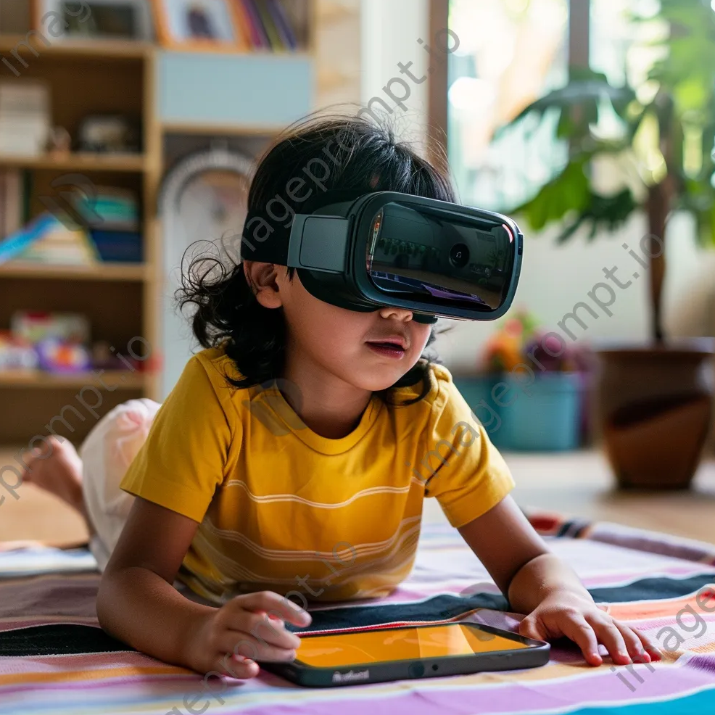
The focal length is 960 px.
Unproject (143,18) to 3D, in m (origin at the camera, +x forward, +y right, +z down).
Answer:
(2.97, -0.66, -1.05)

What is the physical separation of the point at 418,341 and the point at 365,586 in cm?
29

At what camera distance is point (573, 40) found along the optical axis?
3351 millimetres

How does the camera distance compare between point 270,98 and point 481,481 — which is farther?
point 270,98

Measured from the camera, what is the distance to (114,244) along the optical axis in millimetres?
2888

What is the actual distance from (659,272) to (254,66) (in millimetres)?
1328

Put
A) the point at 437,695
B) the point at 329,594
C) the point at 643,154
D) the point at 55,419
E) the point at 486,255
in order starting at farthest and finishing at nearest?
the point at 55,419 > the point at 643,154 > the point at 329,594 > the point at 486,255 > the point at 437,695

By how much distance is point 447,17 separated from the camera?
3.25m

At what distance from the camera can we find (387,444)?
34.6 inches

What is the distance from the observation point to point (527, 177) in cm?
342

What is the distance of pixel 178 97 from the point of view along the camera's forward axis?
9.26 feet

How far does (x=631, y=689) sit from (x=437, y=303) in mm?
314

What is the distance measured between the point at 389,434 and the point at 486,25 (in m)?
2.78

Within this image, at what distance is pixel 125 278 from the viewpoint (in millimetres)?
2870

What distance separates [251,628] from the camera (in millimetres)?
598

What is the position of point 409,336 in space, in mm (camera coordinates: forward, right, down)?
(792, 43, -18)

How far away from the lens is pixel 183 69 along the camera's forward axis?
9.24 feet

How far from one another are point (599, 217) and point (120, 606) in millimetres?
1864

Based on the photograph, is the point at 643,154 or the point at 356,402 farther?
the point at 643,154

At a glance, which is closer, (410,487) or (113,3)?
(410,487)

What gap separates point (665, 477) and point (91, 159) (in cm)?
185

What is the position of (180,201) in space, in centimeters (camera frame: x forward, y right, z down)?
(289, -53, -47)

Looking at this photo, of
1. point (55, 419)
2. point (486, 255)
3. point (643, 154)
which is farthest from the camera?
point (55, 419)
